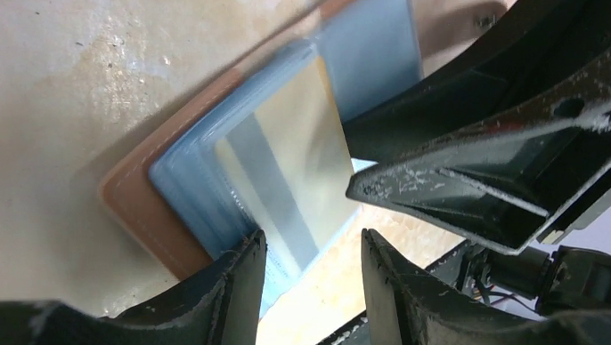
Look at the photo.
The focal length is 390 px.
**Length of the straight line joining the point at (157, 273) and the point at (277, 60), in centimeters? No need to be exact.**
9 cm.

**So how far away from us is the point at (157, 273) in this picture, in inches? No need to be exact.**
5 in.

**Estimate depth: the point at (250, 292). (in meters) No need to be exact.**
0.11 m.

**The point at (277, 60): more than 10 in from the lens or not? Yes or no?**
No.

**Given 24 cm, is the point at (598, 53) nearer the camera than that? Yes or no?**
Yes.

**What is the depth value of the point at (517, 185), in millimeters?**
155 mm.

